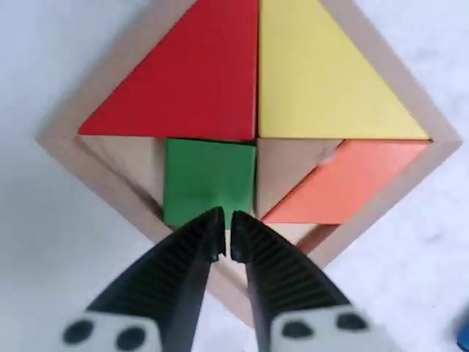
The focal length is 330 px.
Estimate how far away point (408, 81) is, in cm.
13.0
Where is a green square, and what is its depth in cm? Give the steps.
Pixel: (209, 180)
Edge pixels: (165, 183), (254, 187)
Apparent span = √((254 − 165)² + (187 − 183)²) = 89 px
Real span ≈ 3.7 cm
Distance from the camera = focal length × real span ÷ apparent span = 330 × 3.7 ÷ 89 = 13.7 cm
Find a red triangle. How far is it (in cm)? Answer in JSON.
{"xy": [187, 81], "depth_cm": 12.7}
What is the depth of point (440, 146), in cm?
13.7
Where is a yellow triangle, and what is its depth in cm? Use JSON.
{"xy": [322, 81], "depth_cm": 12.8}
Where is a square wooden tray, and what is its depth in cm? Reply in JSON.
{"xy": [59, 141], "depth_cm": 13.5}
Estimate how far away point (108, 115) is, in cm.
12.9
